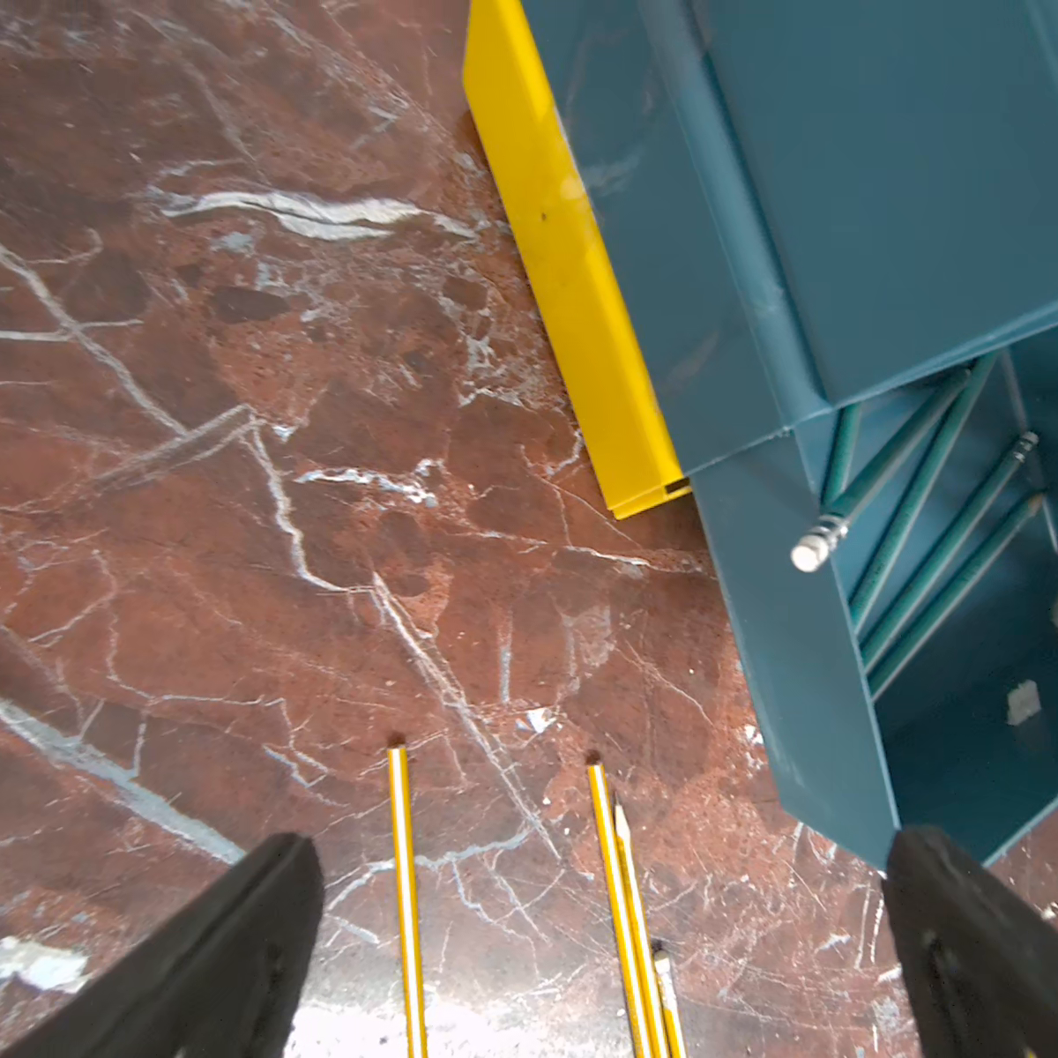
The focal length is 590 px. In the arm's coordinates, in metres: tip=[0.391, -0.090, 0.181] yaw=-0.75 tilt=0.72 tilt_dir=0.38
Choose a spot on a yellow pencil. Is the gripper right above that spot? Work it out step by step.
Yellow pencil: pixel (396, 751)
Going straight down, the gripper lands at: (462, 724)
Gap right in the image ≈ -0.026 m
Gap up in the image ≈ -0.008 m
Image right, in the arm's axes = (cos(yaw), sin(yaw)) = (cos(-0.75), sin(-0.75)) = (0.732, -0.682)
Image up, in the arm's axes = (-sin(yaw), cos(yaw)) = (0.682, 0.732)
Move = gap right × image right + gap up × image up = -0.026 × (0.732, -0.682) + (-0.008) × (0.682, 0.732) = (-0.024, 0.012) m
New position = tip + move = (0.391, -0.090) + (-0.024, 0.012) = (0.367, -0.078) m
Distance to move = √((-0.024)² + 0.012²) = 0.027 m
Lined up (within 0.02 m)? 0.027 ≥ 0.02, so no
